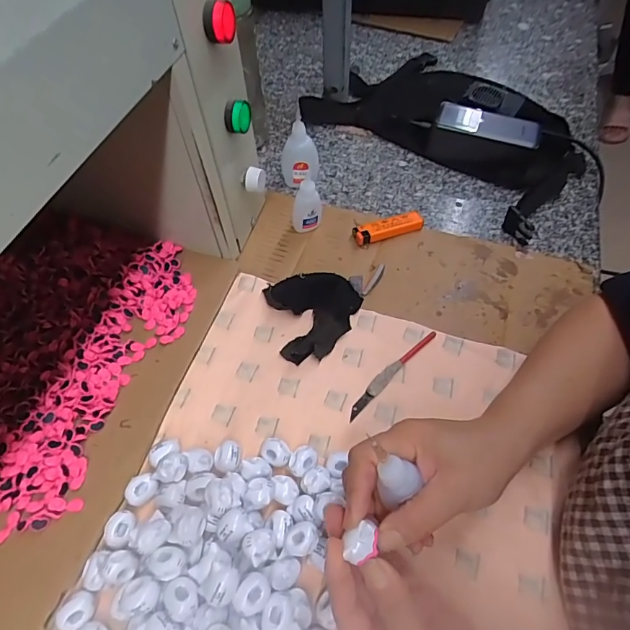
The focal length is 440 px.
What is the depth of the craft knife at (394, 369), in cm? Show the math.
Opposite edges: (435, 331), (349, 418)
Actual size parallel to the image plane ≈ 11.3 cm
Size in pixels = √((435 - 349)² + (418 - 331)²) = 122 px
Depth = focal length · actual size / size in pixels = 440 · 11.3 / 122 = 40.8 cm
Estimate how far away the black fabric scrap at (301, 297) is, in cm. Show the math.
Opposite edges: (265, 298), (363, 298)
Actual size parallel to the image plane ≈ 9.8 cm
Size in pixels = 363 - 265 = 98 px
Depth = focal length · actual size / size in pixels = 440 · 9.8 / 98 = 44.0 cm
